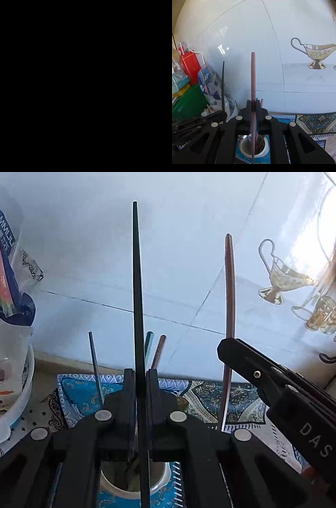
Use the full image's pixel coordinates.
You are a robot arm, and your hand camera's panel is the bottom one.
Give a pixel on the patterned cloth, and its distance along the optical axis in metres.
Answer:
(80,392), 0.334 metres

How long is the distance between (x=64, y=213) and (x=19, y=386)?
0.670 feet

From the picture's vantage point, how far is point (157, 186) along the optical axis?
0.163 meters

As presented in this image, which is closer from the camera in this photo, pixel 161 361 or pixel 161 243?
pixel 161 243

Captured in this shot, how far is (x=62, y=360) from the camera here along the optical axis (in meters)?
0.319

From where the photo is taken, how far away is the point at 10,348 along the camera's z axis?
16.2 centimetres

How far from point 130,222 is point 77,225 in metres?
0.058

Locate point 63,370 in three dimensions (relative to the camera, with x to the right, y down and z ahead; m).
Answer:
(-0.178, 0.057, 0.324)

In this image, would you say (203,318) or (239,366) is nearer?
(239,366)

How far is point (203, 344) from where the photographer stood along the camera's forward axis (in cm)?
33.1

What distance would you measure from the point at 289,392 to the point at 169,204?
0.639ft

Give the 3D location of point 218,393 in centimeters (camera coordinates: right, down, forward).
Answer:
(10.5, 10.9, 40.9)

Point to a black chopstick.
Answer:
(137,308)

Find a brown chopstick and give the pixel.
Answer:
[229,308]

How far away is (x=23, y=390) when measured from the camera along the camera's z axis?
20.0 cm

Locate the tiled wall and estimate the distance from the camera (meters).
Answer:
[175,190], 0.169 meters

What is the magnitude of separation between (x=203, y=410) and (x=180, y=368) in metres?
0.123

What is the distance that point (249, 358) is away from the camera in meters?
0.130

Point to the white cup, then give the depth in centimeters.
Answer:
[161, 477], 20.6 centimeters

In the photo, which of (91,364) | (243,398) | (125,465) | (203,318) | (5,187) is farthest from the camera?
(243,398)

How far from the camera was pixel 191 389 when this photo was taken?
38.4 cm

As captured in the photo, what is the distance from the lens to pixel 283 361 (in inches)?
15.71
